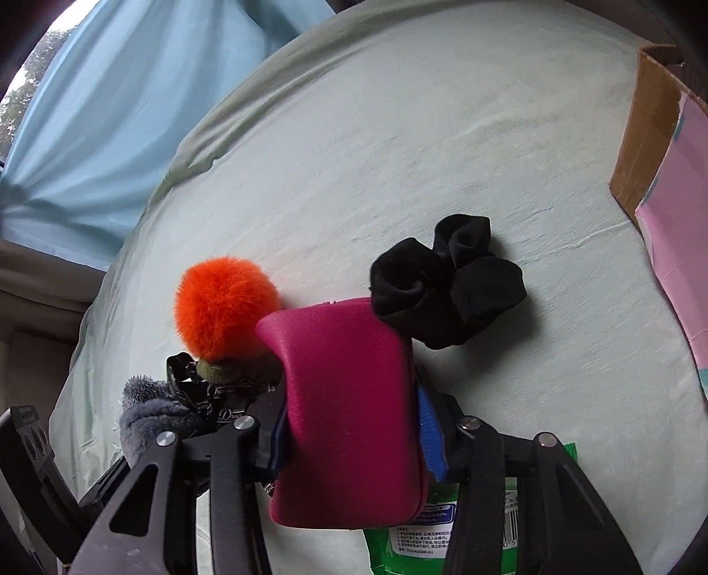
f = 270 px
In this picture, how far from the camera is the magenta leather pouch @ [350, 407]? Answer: ~3.6 inches.
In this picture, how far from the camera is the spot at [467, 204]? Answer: ~5.9 inches.
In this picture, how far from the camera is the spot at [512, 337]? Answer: ~4.8 inches.
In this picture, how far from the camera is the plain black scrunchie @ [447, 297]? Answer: ~4.3 inches.
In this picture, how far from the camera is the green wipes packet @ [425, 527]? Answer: ~3.6 inches.
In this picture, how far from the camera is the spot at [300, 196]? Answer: ~8.6 inches.
